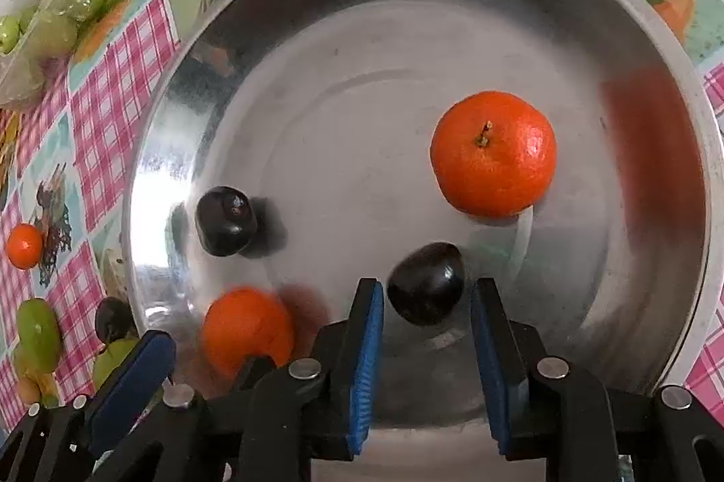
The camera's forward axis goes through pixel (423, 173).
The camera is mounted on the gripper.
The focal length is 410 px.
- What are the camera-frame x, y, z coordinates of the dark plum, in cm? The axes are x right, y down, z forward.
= (0.1, 2.7, 11.2)
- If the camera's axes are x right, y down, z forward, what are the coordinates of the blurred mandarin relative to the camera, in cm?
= (-6.5, 5.4, 13.6)
